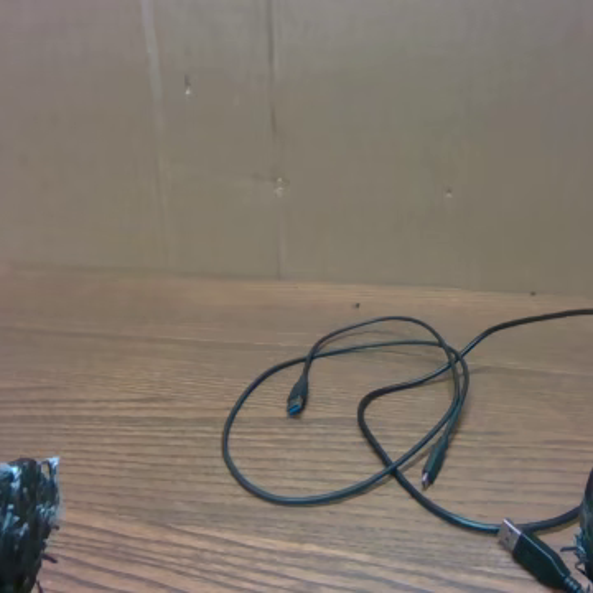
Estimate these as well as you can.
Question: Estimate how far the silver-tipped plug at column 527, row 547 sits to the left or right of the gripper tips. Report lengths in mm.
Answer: Should be 111 millimeters right.

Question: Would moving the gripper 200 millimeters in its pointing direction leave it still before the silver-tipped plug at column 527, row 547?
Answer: No.

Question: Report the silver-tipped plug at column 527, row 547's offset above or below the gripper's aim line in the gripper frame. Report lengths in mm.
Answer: Jog 177 millimeters down.

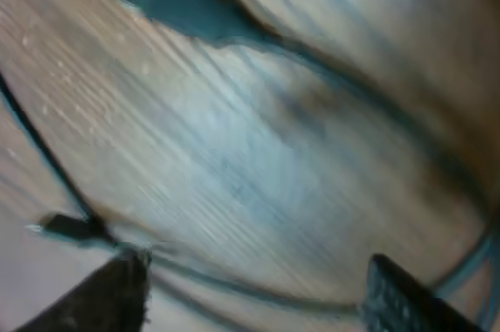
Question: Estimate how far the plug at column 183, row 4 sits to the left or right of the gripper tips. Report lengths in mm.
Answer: Should be 23 millimeters left.

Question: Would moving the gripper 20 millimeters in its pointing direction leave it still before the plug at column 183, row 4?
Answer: Yes.

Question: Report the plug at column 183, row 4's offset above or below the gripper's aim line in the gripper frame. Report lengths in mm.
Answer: Jog 59 millimeters up.

